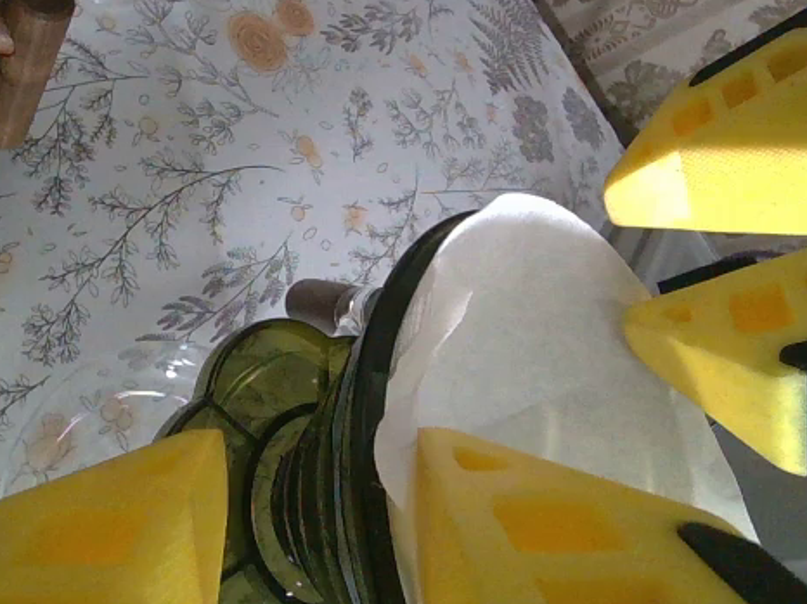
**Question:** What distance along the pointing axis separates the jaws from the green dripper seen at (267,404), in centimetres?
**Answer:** Approximately 6.3 centimetres

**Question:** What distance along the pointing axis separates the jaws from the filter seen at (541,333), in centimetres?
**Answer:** Approximately 5.1 centimetres

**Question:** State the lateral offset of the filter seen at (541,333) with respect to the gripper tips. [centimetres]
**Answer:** Right 4.9 centimetres

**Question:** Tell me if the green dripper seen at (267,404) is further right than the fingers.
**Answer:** No

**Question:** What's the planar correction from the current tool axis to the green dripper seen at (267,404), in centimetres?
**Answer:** Left 1.2 centimetres, down 4.7 centimetres

